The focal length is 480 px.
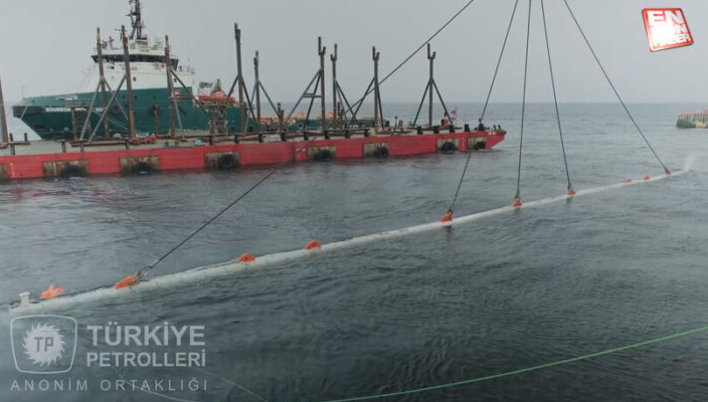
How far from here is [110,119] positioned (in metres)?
40.7

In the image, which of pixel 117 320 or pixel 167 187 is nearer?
pixel 117 320

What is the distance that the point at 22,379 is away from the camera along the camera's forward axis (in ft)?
26.4

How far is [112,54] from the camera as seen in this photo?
41897mm

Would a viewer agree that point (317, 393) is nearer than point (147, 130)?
Yes

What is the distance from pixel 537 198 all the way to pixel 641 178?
1202 centimetres

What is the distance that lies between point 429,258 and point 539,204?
9.81 metres

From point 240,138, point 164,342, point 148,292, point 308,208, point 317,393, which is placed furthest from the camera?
point 240,138

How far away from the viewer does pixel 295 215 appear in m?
20.3

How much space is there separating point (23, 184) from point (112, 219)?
12.1 m

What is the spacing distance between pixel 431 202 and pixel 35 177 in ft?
78.1

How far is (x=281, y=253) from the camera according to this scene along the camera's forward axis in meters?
14.3

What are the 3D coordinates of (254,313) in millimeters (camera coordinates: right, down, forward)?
(-2192, 2482, 10579)

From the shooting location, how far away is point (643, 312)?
10775 millimetres

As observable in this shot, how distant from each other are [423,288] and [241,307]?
4458mm

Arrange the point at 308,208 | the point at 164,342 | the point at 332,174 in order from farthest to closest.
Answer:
the point at 332,174, the point at 308,208, the point at 164,342

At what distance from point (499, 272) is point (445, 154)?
3132 cm

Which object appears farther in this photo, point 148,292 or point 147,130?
point 147,130

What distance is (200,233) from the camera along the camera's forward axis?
1707 centimetres

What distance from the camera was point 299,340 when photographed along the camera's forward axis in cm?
944

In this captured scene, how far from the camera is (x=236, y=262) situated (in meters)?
13.2

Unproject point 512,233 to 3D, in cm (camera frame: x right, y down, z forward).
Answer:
(574, 118, 1720)

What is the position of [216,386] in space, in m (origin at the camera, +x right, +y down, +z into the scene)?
(-2.25, 3.05, 7.86)
